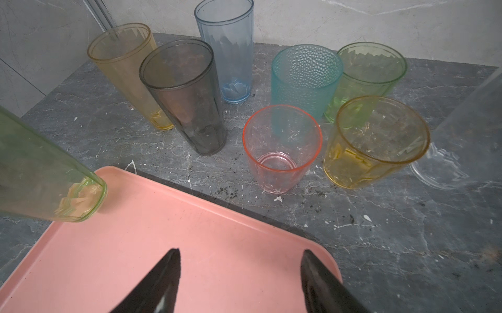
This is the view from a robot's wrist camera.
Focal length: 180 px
Question: Is the salmon-pink tray at x=163, y=230 left or right of the robot hand?
Answer: Should be left.

Question: Range to the salmon-pink tray at x=163, y=230? Roughly is fine.
Answer: I'd say 24 cm.

